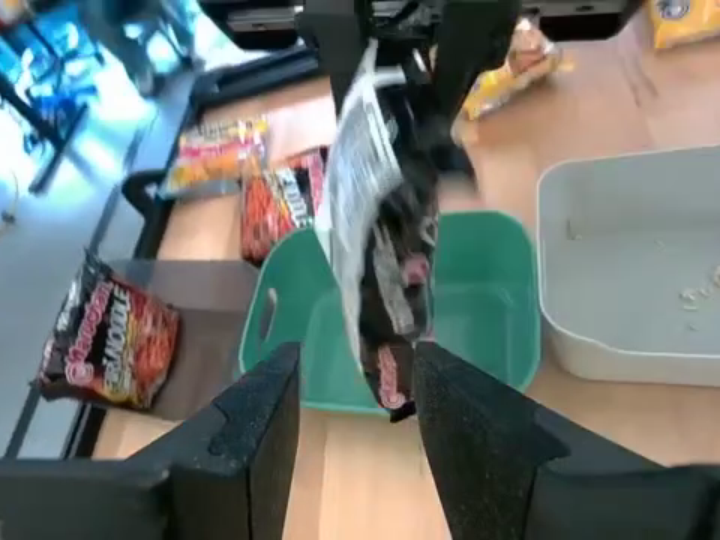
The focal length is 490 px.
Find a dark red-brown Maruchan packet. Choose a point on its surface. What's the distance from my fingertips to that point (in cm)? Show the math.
Where the fingertips would meet: pixel (355, 360), depth ≈ 11.0 cm
Dark red-brown Maruchan packet: pixel (111, 344), depth ≈ 43.7 cm
Ahead = object depth − fingertip depth = 43.7 − 11.0 = 32.7 cm
Right of the fingertips ≈ -18.9 cm
Down from the fingertips ≈ 4.3 cm
Straight-line distance = √(ahead² + right² + down²) = √(32.7² + (-18.9)² + 4.3²) = 38.0 cm
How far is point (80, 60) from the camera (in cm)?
350.3
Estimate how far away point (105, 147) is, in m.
2.73
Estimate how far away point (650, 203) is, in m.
0.37
